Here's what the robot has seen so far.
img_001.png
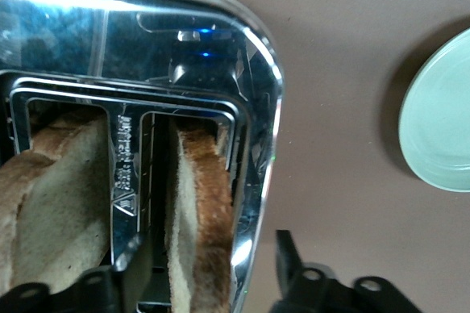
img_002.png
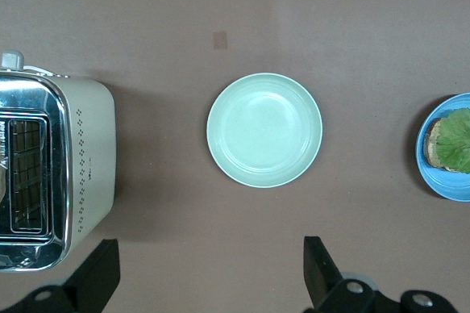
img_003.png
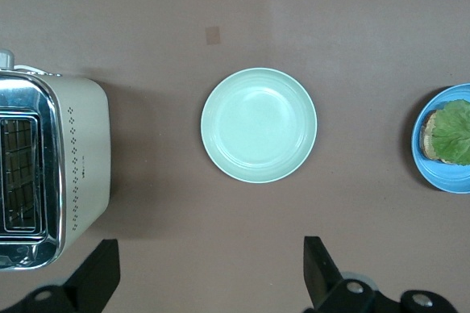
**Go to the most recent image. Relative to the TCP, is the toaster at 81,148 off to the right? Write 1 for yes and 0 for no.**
0

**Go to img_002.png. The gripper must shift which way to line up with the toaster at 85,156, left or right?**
I'd say left.

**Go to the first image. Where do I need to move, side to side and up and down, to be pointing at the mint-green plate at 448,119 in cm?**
25.0 cm right and 5.4 cm up.

